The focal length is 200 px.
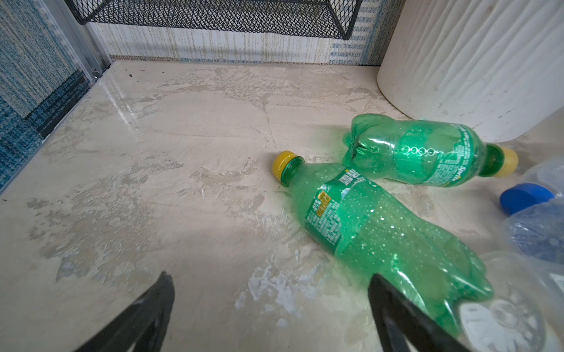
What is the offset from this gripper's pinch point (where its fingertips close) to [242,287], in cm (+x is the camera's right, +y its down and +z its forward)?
(-2.1, 3.3, 5.6)

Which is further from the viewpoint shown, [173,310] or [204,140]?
[204,140]

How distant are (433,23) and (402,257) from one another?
290 millimetres

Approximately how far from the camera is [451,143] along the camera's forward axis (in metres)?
0.173

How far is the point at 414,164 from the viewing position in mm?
178

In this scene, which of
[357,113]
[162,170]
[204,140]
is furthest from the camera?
[357,113]

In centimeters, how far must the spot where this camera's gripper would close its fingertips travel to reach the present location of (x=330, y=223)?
6.3

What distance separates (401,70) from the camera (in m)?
0.299

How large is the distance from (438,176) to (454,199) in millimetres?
57

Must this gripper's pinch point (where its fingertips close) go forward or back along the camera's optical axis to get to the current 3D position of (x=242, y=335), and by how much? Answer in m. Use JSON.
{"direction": "forward", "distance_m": 0.039}

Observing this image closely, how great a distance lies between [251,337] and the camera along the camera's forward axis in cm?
13.3

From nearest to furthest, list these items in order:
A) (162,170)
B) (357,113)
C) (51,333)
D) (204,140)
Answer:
(51,333), (162,170), (204,140), (357,113)

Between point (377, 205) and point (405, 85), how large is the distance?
25.6 centimetres

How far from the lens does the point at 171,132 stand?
24.5cm

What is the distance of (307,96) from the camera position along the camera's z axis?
12.22 inches

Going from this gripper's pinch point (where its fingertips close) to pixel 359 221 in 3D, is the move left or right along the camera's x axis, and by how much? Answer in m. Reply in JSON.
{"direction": "right", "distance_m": 0.059}

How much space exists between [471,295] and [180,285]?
0.587 feet

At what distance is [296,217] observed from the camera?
0.187 m

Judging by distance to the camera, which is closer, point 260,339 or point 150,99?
point 260,339

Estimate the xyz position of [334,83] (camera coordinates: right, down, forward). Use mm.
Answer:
(109, -140, 340)

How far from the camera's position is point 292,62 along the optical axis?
38.6cm

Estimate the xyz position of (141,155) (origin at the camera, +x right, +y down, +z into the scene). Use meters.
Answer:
(-0.144, -0.015, 0.221)

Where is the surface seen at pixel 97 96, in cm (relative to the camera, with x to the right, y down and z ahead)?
(-24.7, -9.8, 28.2)

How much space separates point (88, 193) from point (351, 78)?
0.398 meters

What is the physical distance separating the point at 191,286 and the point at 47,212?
149mm

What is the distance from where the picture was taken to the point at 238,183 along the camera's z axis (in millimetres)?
205

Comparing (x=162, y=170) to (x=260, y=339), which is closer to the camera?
(x=260, y=339)
